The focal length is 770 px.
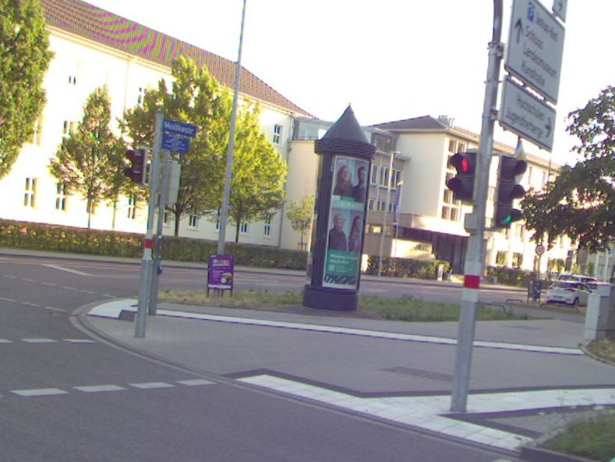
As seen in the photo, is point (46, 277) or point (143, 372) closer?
point (143, 372)

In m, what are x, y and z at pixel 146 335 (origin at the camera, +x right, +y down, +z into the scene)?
(-2.64, 1.68, 13.04)

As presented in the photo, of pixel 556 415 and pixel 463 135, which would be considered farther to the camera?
pixel 463 135

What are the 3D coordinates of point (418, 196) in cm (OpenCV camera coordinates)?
(1104, -330, 7585)

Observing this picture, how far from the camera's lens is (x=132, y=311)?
1697 centimetres

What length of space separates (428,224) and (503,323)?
38.6m

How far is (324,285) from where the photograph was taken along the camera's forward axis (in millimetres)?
20599

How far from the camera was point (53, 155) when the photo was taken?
43.9 metres

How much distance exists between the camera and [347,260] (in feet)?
67.6

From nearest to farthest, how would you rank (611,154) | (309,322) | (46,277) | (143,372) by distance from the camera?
1. (143,372)
2. (309,322)
3. (46,277)
4. (611,154)

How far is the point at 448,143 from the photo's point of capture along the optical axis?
244ft

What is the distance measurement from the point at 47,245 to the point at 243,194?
13353 millimetres

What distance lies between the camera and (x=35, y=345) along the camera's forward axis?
10814mm

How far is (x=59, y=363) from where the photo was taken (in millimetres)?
9654

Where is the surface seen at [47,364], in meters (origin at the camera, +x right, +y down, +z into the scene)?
(-3.08, 1.56, 9.49)

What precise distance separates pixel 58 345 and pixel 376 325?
899 cm

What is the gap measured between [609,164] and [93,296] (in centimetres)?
2168

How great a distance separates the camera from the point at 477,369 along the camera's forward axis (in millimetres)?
12023

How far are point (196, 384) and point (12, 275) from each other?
594 inches

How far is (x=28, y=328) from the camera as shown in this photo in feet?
41.0

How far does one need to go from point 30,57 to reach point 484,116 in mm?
32044

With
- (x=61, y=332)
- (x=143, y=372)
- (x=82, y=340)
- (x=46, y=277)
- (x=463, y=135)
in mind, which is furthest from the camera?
(x=463, y=135)

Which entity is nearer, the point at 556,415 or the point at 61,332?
the point at 556,415
